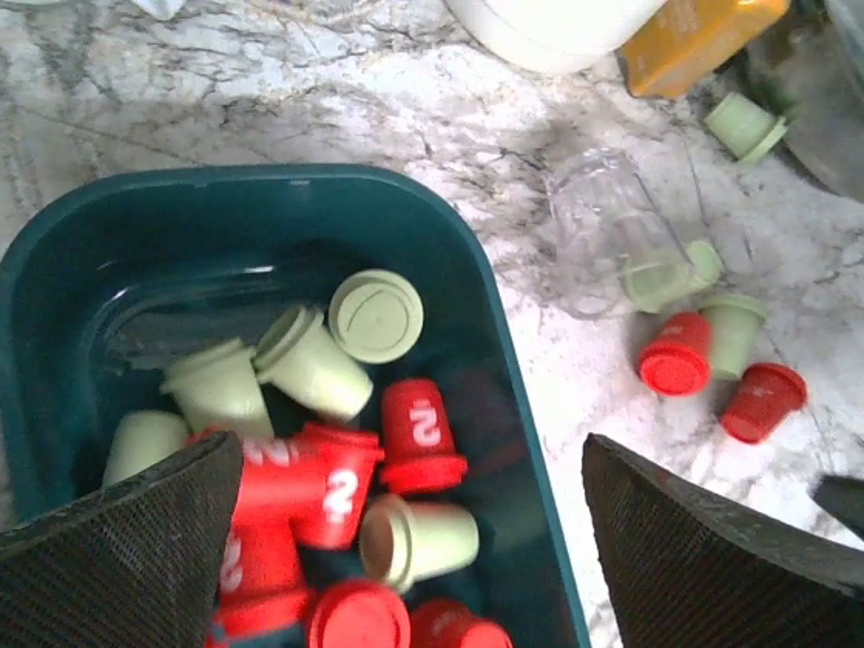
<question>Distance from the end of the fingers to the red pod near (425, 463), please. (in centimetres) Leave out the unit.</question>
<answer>8.8</answer>
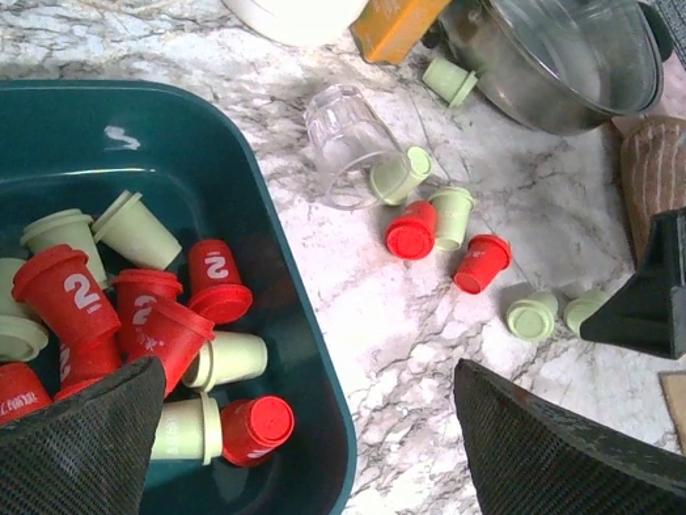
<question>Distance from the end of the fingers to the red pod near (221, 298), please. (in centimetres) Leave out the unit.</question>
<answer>13.7</answer>
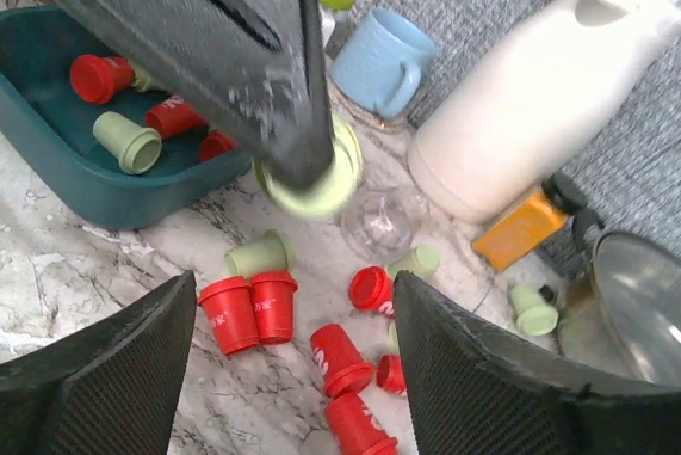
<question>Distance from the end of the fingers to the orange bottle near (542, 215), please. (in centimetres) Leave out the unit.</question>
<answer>35.4</answer>
